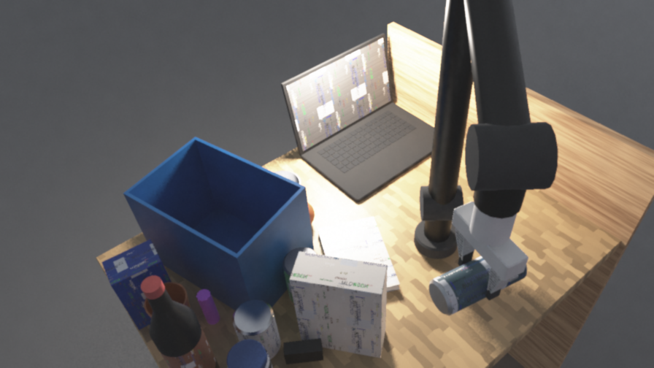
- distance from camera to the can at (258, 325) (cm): 90.7
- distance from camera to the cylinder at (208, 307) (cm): 99.3
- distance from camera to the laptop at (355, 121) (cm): 144.5
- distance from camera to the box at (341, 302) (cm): 85.8
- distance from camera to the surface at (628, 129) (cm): 246.3
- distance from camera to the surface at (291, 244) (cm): 102.8
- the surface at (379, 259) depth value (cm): 110.3
